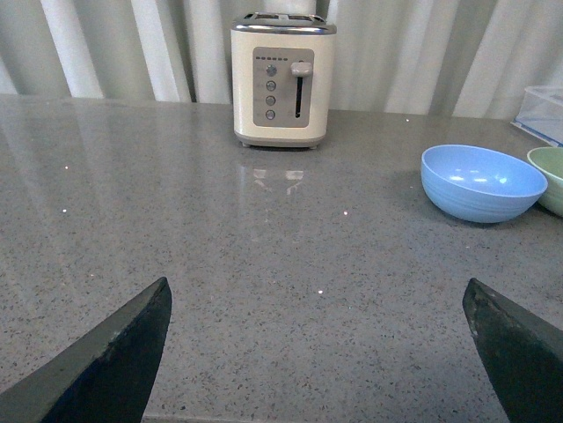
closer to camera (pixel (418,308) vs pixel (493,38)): pixel (418,308)
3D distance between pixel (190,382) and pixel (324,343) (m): 0.098
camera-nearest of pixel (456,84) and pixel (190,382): pixel (190,382)
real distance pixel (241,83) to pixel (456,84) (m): 0.516
